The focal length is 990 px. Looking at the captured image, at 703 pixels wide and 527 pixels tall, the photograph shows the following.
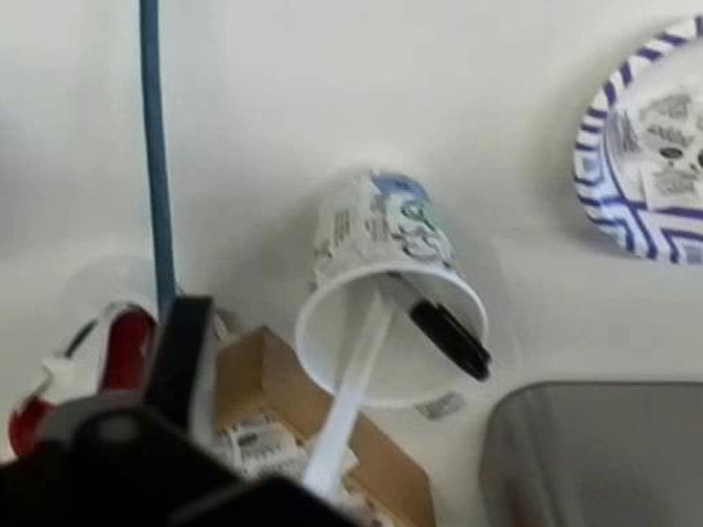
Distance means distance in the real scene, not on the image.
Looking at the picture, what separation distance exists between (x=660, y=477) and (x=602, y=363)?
0.293 ft

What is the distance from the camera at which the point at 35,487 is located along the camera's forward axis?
112 mm

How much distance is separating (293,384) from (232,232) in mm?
98

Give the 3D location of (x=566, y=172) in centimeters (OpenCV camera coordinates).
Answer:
(11.7, -5.0, 55.2)

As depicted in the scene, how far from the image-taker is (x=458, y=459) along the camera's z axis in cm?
67.9

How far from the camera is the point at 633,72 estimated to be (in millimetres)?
498

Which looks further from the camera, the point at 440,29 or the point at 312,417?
the point at 312,417

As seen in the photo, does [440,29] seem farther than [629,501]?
No

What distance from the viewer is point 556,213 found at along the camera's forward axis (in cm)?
56.7

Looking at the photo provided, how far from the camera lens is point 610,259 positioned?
588 mm

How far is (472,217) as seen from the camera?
0.565 m

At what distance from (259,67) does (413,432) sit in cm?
27.9

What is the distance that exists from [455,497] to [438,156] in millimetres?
274

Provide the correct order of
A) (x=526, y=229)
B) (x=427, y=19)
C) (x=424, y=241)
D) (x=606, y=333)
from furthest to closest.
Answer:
(x=606, y=333)
(x=526, y=229)
(x=427, y=19)
(x=424, y=241)

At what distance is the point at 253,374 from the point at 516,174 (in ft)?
0.611

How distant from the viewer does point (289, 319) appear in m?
0.605

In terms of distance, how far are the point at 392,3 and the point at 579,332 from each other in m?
0.248

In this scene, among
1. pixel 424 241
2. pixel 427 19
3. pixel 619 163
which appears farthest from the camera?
pixel 619 163

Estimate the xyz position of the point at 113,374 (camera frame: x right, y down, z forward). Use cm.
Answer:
(-11.9, 5.5, 48.9)

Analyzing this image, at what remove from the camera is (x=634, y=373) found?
2.121 feet

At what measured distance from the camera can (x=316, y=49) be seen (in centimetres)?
49.8

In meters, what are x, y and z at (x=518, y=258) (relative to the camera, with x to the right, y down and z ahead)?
(0.096, -0.003, 0.585)

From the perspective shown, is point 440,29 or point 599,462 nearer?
point 440,29
